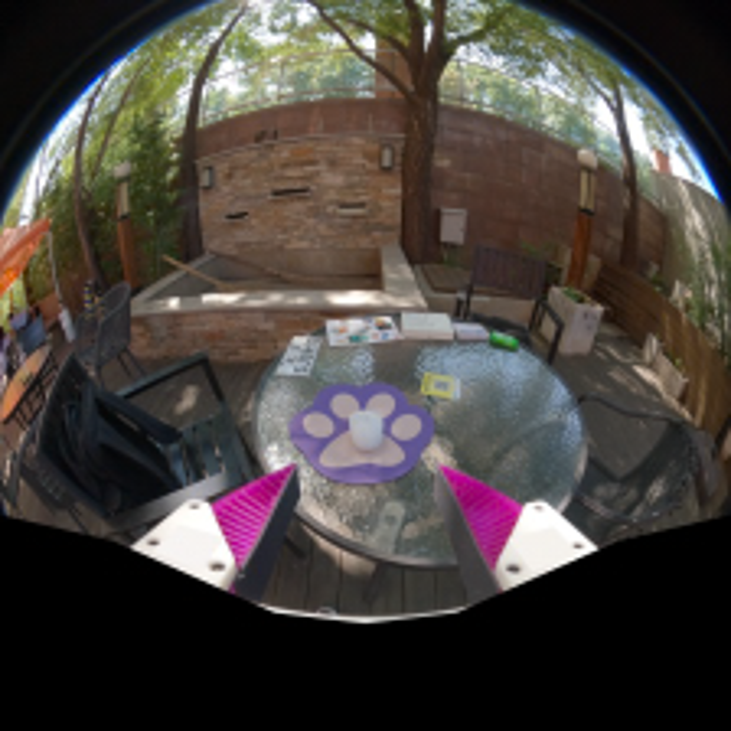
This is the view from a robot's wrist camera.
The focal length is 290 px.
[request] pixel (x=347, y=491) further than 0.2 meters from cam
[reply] Yes
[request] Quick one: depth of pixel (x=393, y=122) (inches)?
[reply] 94.7
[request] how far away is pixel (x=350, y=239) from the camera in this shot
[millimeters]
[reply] 3204
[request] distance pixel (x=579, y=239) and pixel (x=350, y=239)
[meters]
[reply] 2.638
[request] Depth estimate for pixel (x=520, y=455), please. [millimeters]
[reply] 477
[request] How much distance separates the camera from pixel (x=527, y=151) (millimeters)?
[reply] 2481
